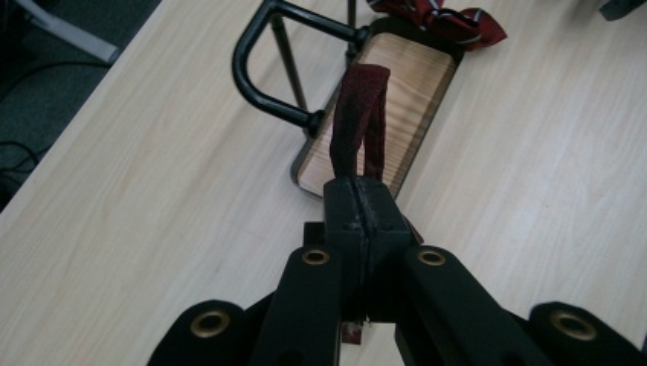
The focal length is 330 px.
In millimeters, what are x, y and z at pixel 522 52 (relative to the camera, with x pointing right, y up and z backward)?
(208, 137, -344)

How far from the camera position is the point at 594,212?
293mm

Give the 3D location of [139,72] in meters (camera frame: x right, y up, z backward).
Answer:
(-0.222, 0.134, -0.397)

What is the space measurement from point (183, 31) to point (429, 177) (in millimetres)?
340

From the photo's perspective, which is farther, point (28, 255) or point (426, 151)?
point (28, 255)

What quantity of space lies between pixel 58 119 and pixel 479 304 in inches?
64.43

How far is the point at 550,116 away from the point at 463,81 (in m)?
0.089

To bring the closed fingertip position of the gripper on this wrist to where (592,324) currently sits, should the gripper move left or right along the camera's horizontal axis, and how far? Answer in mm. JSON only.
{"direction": "right", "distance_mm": 36}

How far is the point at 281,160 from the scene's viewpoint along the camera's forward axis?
0.344 meters

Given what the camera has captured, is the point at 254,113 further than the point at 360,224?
Yes

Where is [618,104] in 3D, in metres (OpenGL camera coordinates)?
(0.284, 0.076, -0.316)

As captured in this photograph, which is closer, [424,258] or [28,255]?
[424,258]

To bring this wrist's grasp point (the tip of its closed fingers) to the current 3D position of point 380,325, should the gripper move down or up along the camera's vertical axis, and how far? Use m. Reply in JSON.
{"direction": "down", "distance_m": 0.118}

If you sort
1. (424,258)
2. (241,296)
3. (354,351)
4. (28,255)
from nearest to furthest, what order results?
(424,258) < (354,351) < (241,296) < (28,255)

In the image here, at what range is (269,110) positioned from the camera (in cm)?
14.8

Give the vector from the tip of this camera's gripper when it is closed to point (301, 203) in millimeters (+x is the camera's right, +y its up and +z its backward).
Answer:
(-32, -13, -215)

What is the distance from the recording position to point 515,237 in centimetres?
29.7

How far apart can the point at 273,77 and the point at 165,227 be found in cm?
20.0

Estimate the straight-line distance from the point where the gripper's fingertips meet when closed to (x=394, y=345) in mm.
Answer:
222

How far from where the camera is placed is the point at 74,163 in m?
0.375

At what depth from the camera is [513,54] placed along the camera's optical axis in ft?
1.130

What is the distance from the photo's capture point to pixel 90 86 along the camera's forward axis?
1299 millimetres

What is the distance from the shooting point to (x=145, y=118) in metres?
0.378

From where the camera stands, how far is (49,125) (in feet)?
4.183

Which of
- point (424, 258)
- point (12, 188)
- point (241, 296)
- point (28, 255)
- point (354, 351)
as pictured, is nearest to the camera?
point (424, 258)

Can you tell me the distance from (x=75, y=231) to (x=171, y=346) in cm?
38.6

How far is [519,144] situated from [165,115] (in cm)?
37.6
